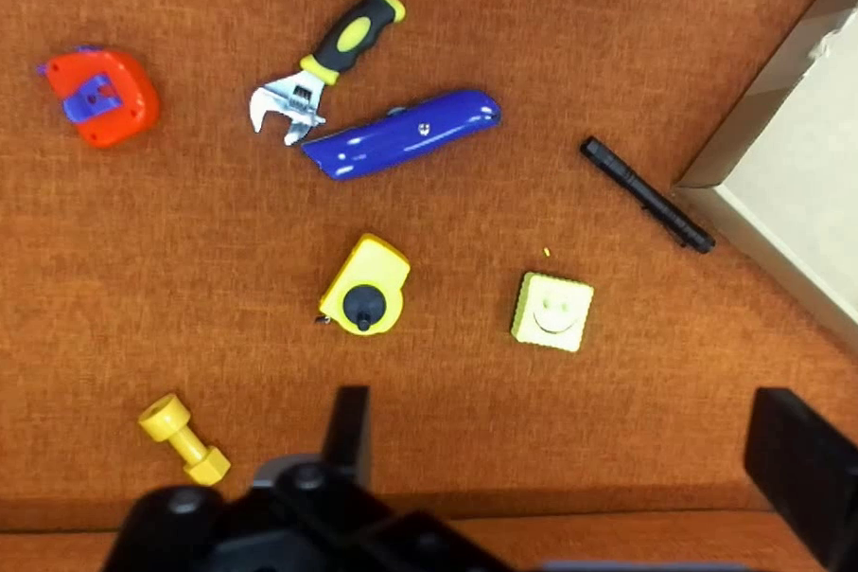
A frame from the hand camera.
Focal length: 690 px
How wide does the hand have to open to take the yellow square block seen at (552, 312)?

2.1 in

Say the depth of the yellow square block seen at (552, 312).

20.2 in

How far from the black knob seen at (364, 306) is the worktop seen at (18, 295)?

9.0 in

